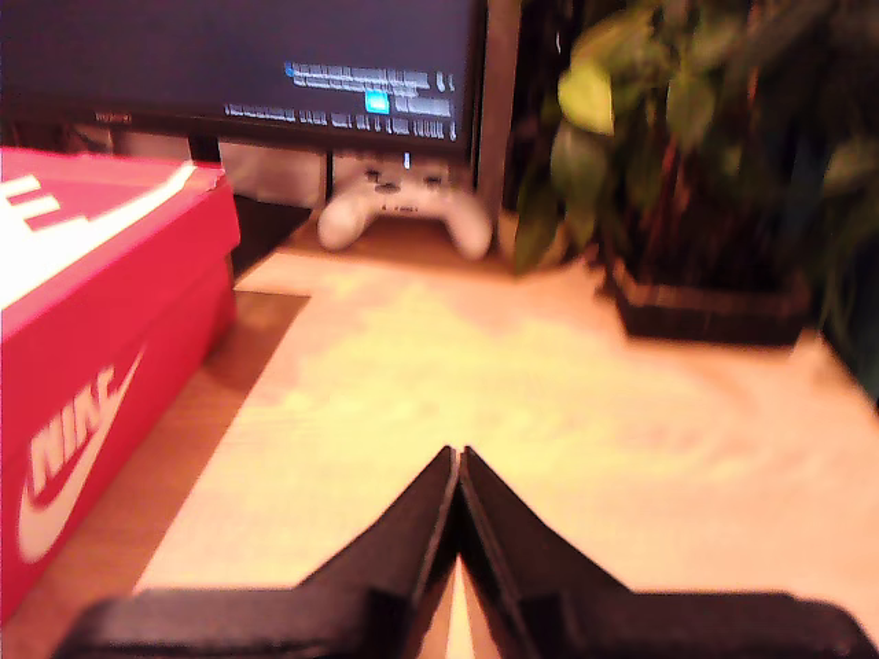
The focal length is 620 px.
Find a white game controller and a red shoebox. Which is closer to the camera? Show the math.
White game controller: at (367, 199), depth ≈ 57.1 cm
Red shoebox: at (117, 302), depth ≈ 30.0 cm
Compare the depths: 30.0 < 57.1
Closer to the camera: red shoebox
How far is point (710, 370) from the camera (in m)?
0.424
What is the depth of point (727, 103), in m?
0.360
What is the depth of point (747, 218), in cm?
45.8
